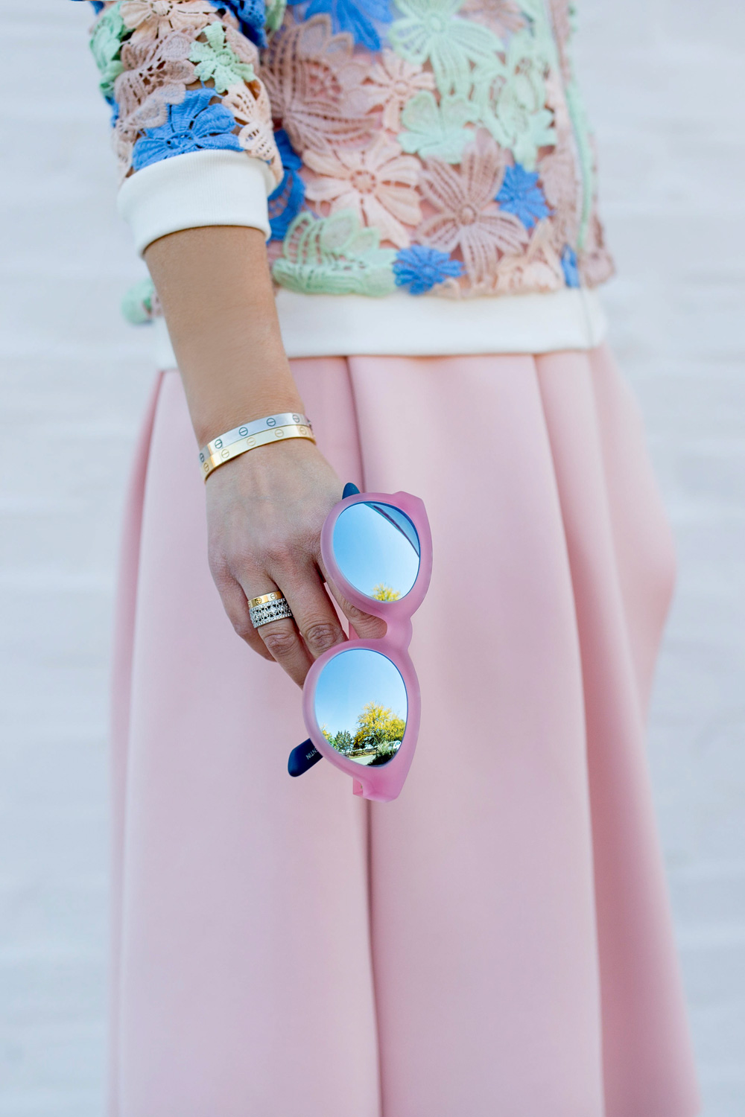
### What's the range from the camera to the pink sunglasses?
21.6 inches.

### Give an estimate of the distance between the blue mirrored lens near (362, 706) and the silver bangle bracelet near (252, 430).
6.0 inches.

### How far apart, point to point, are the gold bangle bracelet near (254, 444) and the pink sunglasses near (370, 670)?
5.2 inches.

